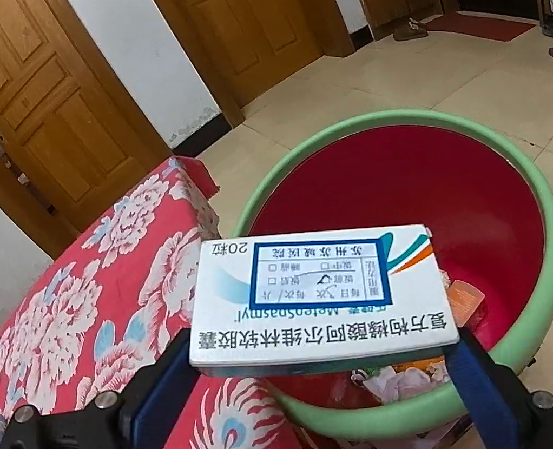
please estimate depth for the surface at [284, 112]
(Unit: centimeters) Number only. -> 173.8
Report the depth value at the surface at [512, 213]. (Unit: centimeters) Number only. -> 19.7
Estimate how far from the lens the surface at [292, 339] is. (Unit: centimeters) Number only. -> 9.6
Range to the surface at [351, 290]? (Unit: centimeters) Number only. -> 10.5
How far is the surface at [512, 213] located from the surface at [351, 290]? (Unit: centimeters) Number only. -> 17.5
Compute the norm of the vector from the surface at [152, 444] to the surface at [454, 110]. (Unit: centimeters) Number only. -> 135.0
